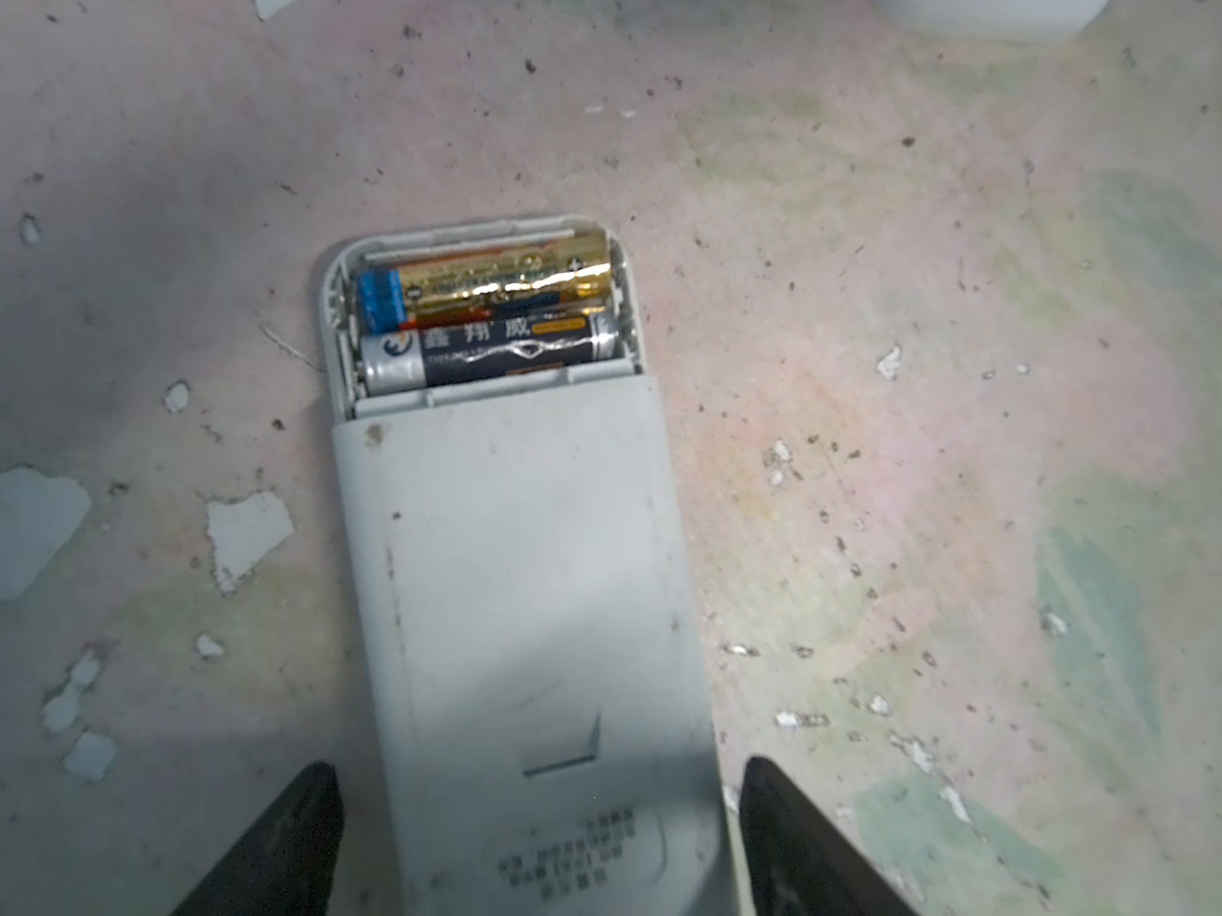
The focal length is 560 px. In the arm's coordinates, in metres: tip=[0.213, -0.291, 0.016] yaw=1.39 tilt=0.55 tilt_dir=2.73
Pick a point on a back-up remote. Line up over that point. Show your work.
Back-up remote: at (516, 590)
Going straight down, the gripper lands at: (528, 787)
Offset right in the image ≈ -0.003 m
Offset up in the image ≈ 0.031 m
Image right, in the arm's axes = (cos(yaw), sin(yaw)) = (cos(1.39), sin(1.39)) = (0.180, 0.984)
Image up, in the arm's axes = (-sin(yaw), cos(yaw)) = (-0.984, 0.180)
Move = offset right × image right + offset up × image up = -0.003 × (0.180, 0.984) + 0.031 × (-0.984, 0.180) = (-0.031, 0.003) m
New position = tip + move = (0.213, -0.291) + (-0.031, 0.003) = (0.182, -0.288) m
Length of the move = √((-0.031)² + 0.003²) = 0.031 m
Lined up already (within 0.02 m)? 0.031 ≥ 0.02, so no
